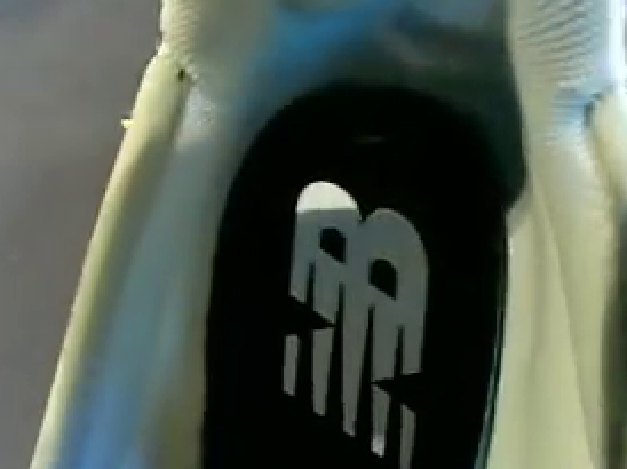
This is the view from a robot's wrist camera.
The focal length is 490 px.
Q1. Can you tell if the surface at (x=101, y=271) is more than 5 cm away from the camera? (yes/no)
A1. yes

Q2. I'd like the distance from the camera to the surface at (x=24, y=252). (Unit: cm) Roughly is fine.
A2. 15 cm

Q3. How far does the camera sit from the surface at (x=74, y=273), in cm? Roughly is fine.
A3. 15 cm

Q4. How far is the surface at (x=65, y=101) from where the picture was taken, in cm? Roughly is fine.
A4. 17 cm

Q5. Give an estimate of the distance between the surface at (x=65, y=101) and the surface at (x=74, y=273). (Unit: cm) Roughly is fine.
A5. 7 cm

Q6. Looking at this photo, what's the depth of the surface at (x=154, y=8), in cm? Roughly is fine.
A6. 18 cm

